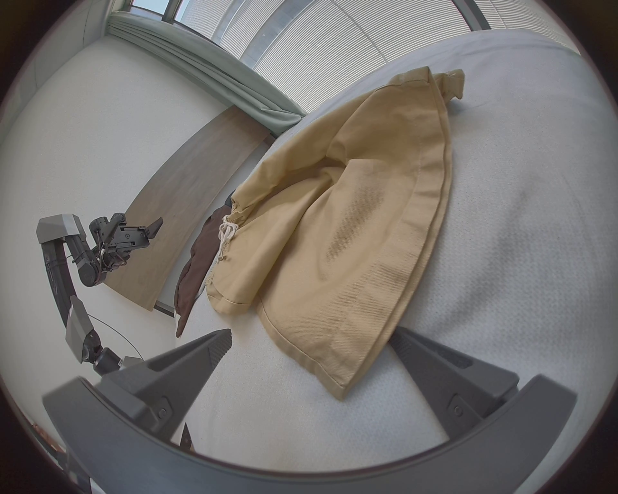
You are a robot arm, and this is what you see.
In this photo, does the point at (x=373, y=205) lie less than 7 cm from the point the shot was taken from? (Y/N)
N
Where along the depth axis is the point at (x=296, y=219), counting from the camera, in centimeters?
17.2 cm
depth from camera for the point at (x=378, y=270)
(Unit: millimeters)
89 mm
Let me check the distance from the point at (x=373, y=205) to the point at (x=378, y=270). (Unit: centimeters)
5.2 cm
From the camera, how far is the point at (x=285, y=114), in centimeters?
98.0 cm
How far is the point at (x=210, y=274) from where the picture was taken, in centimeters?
32.5 cm
